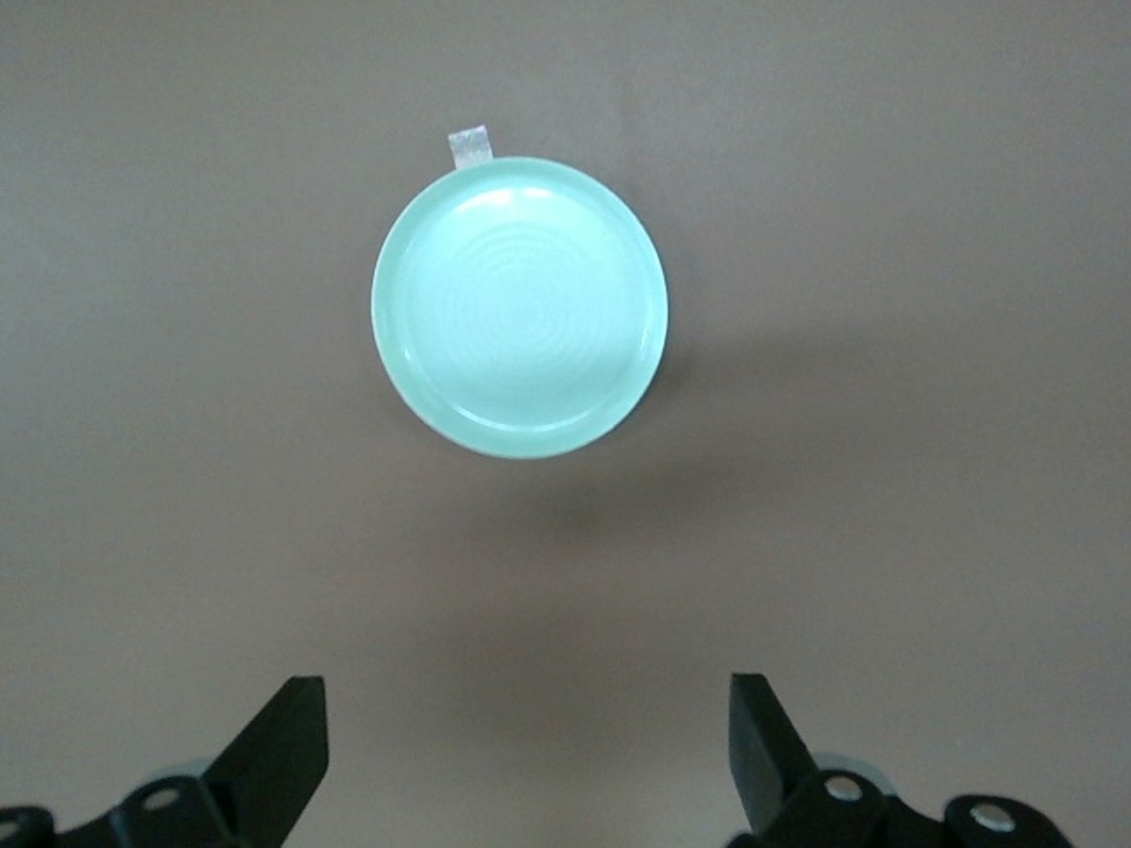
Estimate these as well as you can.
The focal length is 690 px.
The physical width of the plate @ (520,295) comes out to 18 cm.
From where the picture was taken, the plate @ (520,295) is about 44 cm away.
